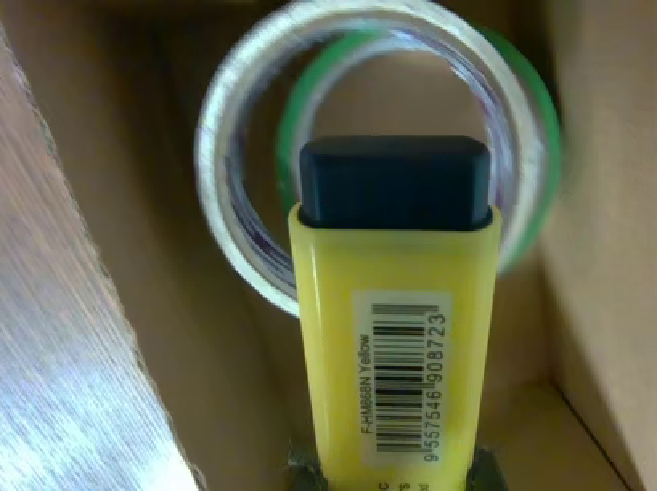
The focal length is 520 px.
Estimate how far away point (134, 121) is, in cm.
16.5
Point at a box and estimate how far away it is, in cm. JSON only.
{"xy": [641, 443], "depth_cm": 17.5}
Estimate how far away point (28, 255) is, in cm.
21.2
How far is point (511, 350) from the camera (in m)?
0.249
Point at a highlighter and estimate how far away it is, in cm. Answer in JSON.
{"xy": [395, 225], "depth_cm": 6.2}
